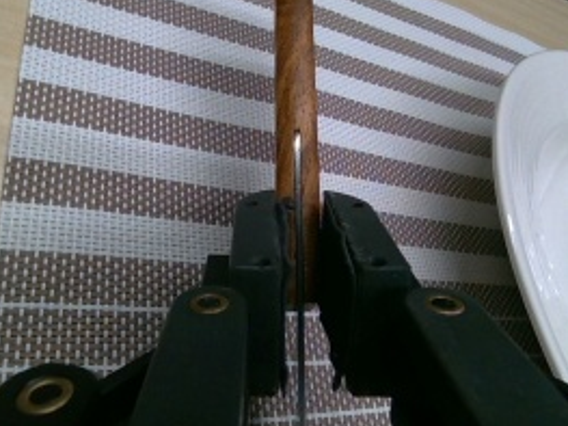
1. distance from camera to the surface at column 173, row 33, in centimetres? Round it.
15 cm
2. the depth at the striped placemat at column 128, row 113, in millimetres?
126 mm
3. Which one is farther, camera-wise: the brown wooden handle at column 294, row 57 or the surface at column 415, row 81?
the surface at column 415, row 81
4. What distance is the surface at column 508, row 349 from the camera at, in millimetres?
63 mm
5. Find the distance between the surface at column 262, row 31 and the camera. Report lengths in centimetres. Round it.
17 cm
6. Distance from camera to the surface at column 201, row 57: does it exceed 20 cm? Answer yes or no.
no
